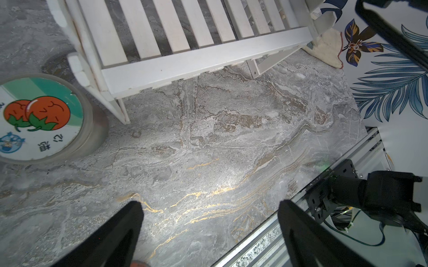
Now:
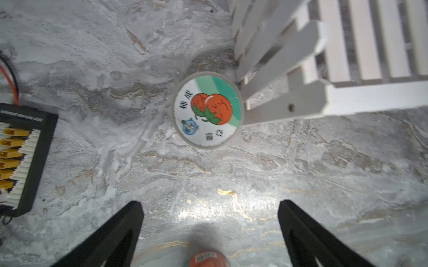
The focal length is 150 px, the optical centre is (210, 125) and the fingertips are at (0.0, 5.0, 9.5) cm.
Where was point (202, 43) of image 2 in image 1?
[51, 45]
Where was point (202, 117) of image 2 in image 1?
[27, 127]
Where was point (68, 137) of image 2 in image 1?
out of view
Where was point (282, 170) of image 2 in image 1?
[181, 152]
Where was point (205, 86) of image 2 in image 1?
[23, 91]
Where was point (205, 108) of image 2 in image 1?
[30, 116]
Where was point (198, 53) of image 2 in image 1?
[48, 58]
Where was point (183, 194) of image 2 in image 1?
[70, 222]
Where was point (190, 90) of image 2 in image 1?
[0, 101]
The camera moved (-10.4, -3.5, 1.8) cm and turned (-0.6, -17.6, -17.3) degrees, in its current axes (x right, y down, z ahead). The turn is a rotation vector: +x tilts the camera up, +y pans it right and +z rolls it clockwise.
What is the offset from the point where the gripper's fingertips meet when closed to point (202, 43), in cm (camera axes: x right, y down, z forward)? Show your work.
In image 1: (51, 45)
Lens distortion: small
Without the rotation = (51, 45) rotated by (0.6, 17.6, 17.3) degrees = (148, 30)
Shift in x = 148 - 202 = -54 px
Pixels from centre = 148 - 210 = -62 px
Depth = (focal length × move right - pixels from centre × move ahead) / shift = (150 × (-10.4) - (-62) × 1.8) / (-54) = (-1560 - (-111.6)) / (-54) = -1448.4 / (-54) = 26.8 cm
Right of the camera ≈ -1.5 cm
Down from the camera ≈ -13.7 cm
Offset = (right, down, depth) - fingertips = (-1.5, -13.7, 26.8) - (0.0, 5.0, 9.5) = (-1.5, -18.7, 17.3) cm
Would the fingertips close on that exact spot? no
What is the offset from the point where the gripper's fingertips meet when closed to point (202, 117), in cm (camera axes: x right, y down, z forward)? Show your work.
In image 1: (27, 127)
Lens distortion: small
Without the rotation = (27, 127) rotated by (0.6, 17.6, 17.3) degrees = (117, 90)
Shift in x = 117 - 202 = -85 px
Pixels from centre = 117 - 210 = -93 px
Depth = (focal length × move right - pixels from centre × move ahead) / shift = (150 × (-10.4) - (-93) × 1.8) / (-85) = (-1560 - (-167.4)) / (-85) = -1392.6 / (-85) = 16.4 cm
Right of the camera = (x - centre x) × depth / focal length = (202 - 210) × 16.4 / 150 = -0.9 cm
Down from the camera = (y - centre y) × depth / focal length = (117 - 125) × 16.4 / 150 = -0.9 cm
Offset = (right, down, depth) - fingertips = (-0.9, -0.9, 16.4) - (0.0, 5.0, 9.5) = (-0.9, -5.9, 6.9) cm
Would the fingertips close on that exact spot? no
